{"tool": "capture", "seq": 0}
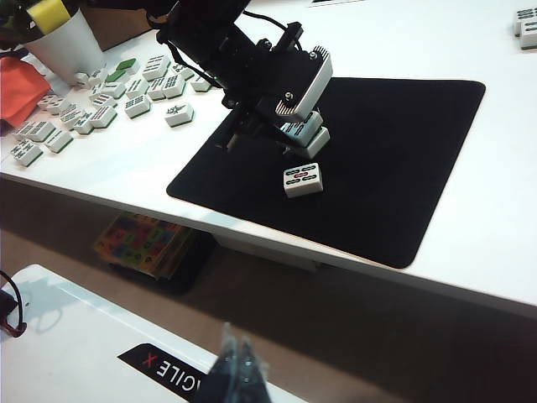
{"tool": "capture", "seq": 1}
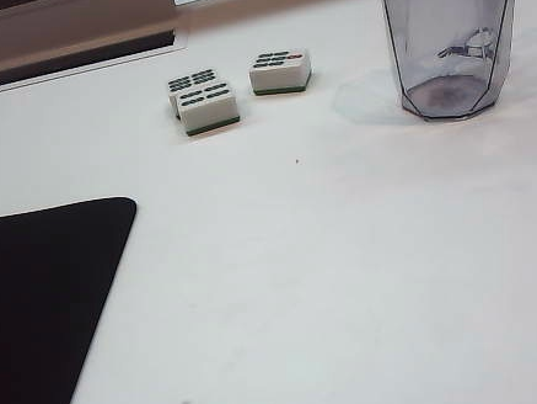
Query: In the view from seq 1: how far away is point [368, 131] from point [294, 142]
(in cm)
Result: 5.1 cm
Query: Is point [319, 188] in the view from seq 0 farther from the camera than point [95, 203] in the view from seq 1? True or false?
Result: true
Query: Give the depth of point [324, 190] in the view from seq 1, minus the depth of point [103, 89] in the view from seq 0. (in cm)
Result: -49.8 cm
